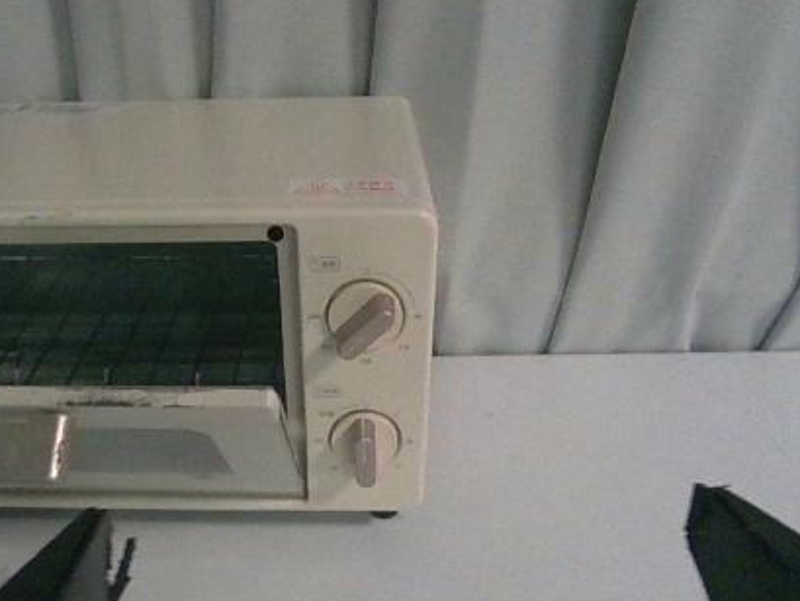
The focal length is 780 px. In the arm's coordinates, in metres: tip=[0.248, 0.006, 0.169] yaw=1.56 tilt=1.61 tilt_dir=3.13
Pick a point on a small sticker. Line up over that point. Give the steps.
Small sticker: pixel (347, 186)
Spot straight below the gripper: below the image
Offset right in the image ≈ 0.008 m
Offset up in the image ≈ 0.260 m
Image right, in the arm's axes = (cos(yaw), sin(yaw)) = (cos(1.56), sin(1.56)) = (0.011, 1.000)
Image up, in the arm's axes = (-sin(yaw), cos(yaw)) = (-1.000, 0.011)
Move = offset right · image right + offset up · image up = 0.008 · (0.011, 1.000) + 0.260 · (-1.000, 0.011) = (-0.260, 0.011) m
Goal = tip + move = (0.248, 0.006) + (-0.260, 0.011) = (-0.012, 0.017) m
Length of the move = √((-0.260)² + 0.011²) = 0.260 m
Lined up before the move (within 0.02 m)? 0.260 ≥ 0.02, so no
